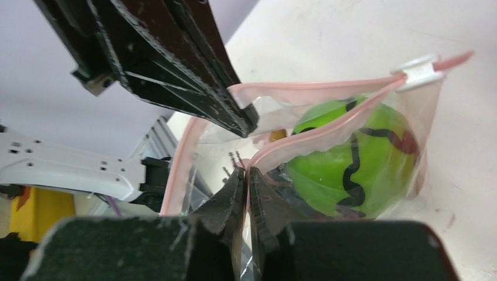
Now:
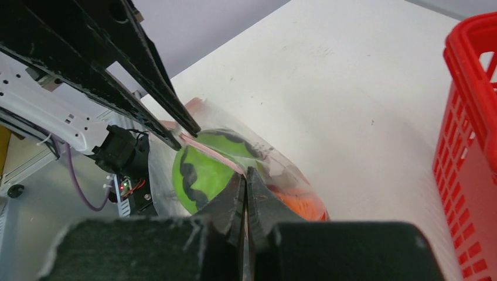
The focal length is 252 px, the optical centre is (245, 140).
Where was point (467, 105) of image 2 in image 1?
out of view
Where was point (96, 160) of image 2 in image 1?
[145, 202]
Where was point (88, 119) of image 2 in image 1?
[120, 160]
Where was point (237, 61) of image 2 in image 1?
[251, 50]
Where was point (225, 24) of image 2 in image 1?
[227, 16]
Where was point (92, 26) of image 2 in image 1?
moved
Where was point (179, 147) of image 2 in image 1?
moved
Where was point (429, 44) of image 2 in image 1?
out of view
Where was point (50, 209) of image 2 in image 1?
hidden
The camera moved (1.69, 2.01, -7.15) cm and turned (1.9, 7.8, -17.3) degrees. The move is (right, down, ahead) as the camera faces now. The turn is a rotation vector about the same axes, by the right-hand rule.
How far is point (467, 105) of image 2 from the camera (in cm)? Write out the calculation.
In image 1: out of view, so can't triangulate
Depth ≈ 19.6 cm
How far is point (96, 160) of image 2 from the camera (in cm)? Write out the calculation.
In image 1: (145, 202)
Lens distortion: small
Without the rotation = (145, 202) rotated by (-1.9, -7.8, 17.3) degrees = (85, 175)
Parallax in y = 175 − 160 = 15 px
Pixels from centre = 175 − 140 = 35 px
Depth = (focal length × move down − pixels from centre × move ahead) / parallax = (252 × 2.01 − 35 × (-7.15)) / 15 = (506.52 − (-250.25)) / 15 = 756.77 / 15 = 50.5 cm
